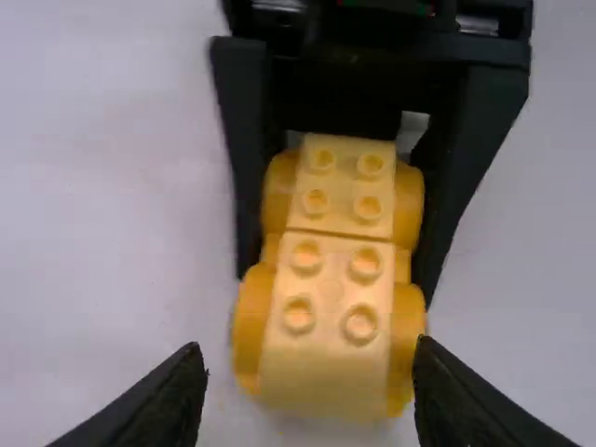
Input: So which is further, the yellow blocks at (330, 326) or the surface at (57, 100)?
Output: The surface at (57, 100).
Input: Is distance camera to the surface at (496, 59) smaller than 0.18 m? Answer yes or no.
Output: Yes.
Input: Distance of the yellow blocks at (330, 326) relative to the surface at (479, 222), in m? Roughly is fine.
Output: 0.10 m.
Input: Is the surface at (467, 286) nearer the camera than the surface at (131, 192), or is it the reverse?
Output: The surface at (467, 286).
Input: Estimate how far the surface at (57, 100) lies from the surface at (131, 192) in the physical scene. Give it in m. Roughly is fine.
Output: 0.09 m.
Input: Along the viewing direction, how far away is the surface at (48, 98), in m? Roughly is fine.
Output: 0.21 m.
